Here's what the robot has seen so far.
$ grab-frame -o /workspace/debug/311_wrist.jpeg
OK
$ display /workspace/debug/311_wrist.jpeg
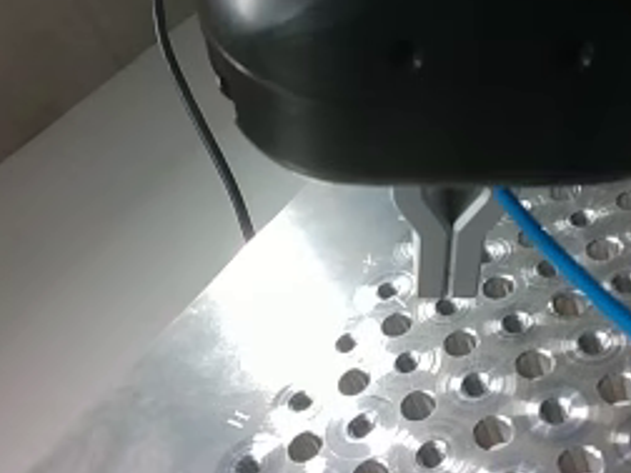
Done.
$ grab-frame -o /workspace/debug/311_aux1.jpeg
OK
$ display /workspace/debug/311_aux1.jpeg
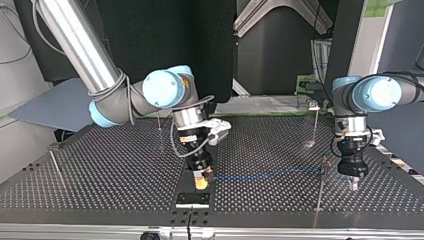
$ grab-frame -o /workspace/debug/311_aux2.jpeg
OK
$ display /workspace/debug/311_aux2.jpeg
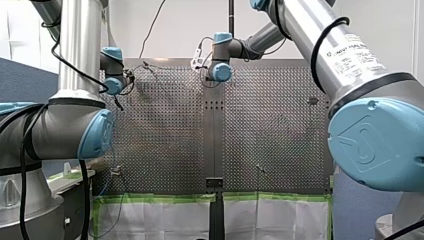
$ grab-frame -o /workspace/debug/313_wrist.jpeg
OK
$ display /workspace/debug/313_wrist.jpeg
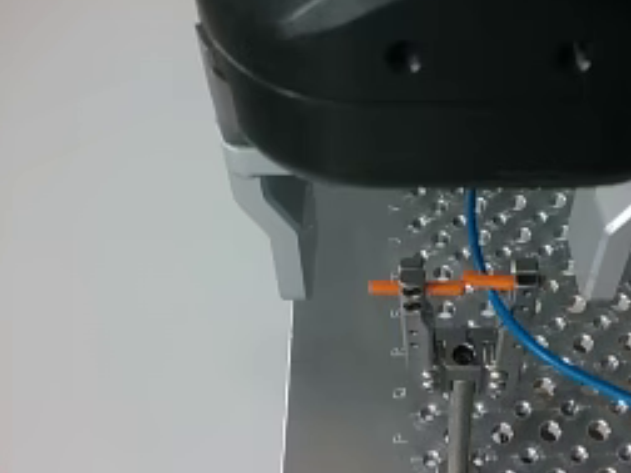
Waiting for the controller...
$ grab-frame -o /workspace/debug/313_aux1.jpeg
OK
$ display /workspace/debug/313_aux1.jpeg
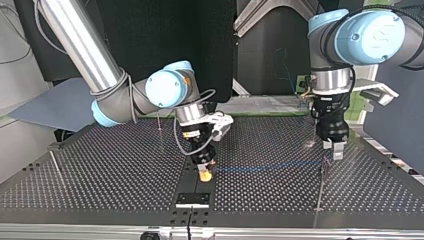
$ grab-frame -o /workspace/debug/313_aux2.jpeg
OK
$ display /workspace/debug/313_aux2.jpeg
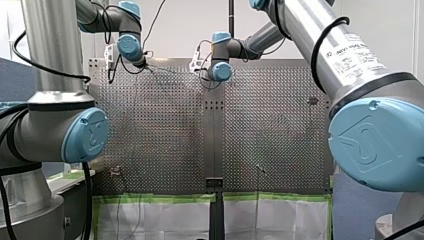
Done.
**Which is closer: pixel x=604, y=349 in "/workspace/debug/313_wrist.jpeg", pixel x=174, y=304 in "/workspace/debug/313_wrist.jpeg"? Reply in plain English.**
Pixel x=604, y=349 in "/workspace/debug/313_wrist.jpeg" is closer to the camera.

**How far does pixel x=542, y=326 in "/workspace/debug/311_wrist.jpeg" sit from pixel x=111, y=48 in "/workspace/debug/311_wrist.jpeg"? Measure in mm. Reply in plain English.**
Somewhere around 2648 mm.

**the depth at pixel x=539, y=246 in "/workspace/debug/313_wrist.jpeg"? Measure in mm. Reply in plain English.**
It's roughly 361 mm from the lens.

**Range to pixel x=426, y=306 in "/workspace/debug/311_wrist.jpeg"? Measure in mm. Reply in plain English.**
198 mm or so.

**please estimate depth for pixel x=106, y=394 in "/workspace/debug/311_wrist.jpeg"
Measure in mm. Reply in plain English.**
221 mm or so.

